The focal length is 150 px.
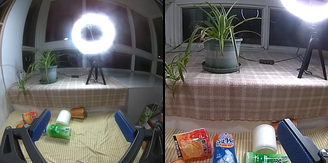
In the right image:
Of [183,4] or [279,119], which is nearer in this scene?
[279,119]

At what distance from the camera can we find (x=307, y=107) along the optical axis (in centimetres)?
51.6

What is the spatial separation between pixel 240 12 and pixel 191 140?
101.2cm

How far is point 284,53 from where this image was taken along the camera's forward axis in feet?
3.51

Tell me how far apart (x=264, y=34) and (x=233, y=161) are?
39.32 inches

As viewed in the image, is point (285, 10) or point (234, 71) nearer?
point (234, 71)

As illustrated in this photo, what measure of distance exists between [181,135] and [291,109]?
355mm

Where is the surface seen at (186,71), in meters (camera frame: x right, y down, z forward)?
(-0.213, -0.037, 0.523)

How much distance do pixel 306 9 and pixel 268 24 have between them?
65.5cm

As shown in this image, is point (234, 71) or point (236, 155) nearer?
point (236, 155)

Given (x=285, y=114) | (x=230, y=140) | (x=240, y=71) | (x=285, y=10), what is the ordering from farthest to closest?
(x=285, y=10), (x=240, y=71), (x=285, y=114), (x=230, y=140)

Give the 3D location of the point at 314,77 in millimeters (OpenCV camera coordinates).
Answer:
(264, -12, 556)

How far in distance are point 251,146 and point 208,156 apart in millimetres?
139

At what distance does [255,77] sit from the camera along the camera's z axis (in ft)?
1.68

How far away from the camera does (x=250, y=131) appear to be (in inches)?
20.63

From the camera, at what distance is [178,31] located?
1033 mm

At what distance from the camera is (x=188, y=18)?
1.07 m

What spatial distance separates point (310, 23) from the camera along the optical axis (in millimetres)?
522

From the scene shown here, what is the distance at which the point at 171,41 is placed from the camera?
3.345ft

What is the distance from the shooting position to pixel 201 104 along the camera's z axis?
458 mm

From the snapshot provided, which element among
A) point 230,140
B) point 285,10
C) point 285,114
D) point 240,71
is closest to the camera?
point 230,140

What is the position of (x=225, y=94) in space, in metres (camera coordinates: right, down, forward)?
(-0.061, 0.039, 0.459)

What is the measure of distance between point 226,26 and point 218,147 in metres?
0.38
